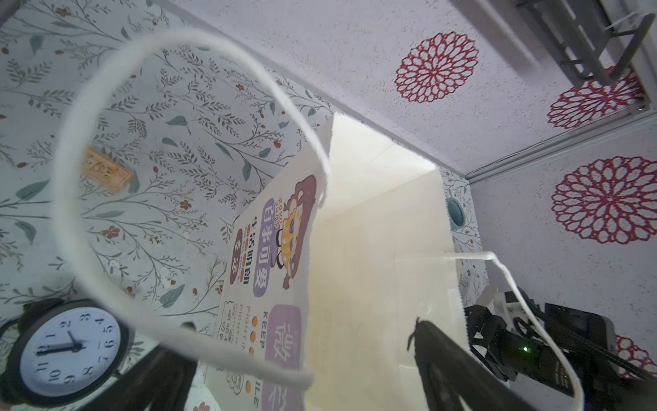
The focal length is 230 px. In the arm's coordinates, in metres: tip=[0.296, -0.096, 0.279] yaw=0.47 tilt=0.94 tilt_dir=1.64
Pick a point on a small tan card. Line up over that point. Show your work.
Small tan card: at (101, 169)
Where the gripper would land: (211, 311)
Gap right in the picture ≈ -0.156 m
Gap up in the picture ≈ 0.161 m
Picture right, in the arm's axes = (cos(yaw), sin(yaw)) = (cos(0.47), sin(0.47)) = (0.892, 0.453)
Picture up, in the arm's axes = (-sin(yaw), cos(yaw)) = (-0.453, 0.892)
Move = gap right × picture right + gap up × picture up = -0.156 × (0.892, 0.453) + 0.161 × (-0.453, 0.892) = (-0.212, 0.073) m
Target = tip + move = (0.296, -0.096) + (-0.212, 0.073) = (0.084, -0.023) m
Length of the move = √((-0.212)² + 0.073²) = 0.224 m
Lined up before the move (within 0.02 m)? 0.224 ≥ 0.02, so no
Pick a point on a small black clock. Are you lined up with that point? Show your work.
Small black clock: at (67, 354)
Where the gripper would land: (211, 311)
Gap right in the picture ≈ -0.133 m
Gap up in the picture ≈ -0.034 m
Picture right, in the arm's axes = (cos(yaw), sin(yaw)) = (cos(0.47), sin(0.47)) = (0.892, 0.453)
Picture up, in the arm's axes = (-sin(yaw), cos(yaw)) = (-0.453, 0.892)
Move = gap right × picture right + gap up × picture up = -0.133 × (0.892, 0.453) + (-0.034) × (-0.453, 0.892) = (-0.103, -0.091) m
Target = tip + move = (0.296, -0.096) + (-0.103, -0.091) = (0.193, -0.187) m
Length of the move = √((-0.103)² + (-0.091)²) = 0.137 m
Lined up (within 0.02 m)? 0.137 ≥ 0.02, so no
